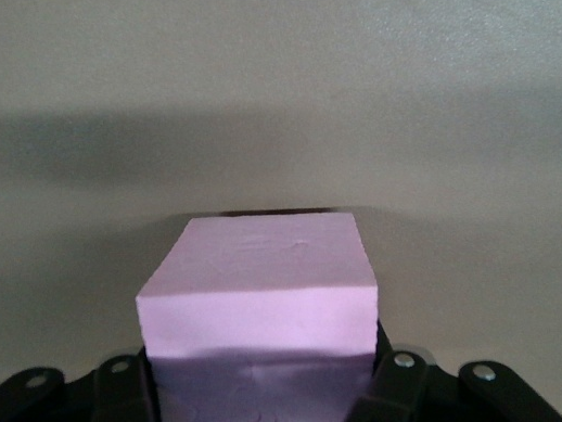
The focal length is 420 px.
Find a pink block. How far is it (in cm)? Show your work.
Position in the image: (257, 310)
Edges: (139, 317), (377, 317)
Apparent size = 377 - 139 = 238 px
Real size ≈ 6.3 cm
Distance from the camera = focal length × real size / apparent size = 420 × 6.3 / 238 = 11.1 cm
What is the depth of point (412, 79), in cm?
17.0
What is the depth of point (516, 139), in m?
0.174
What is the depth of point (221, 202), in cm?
18.0
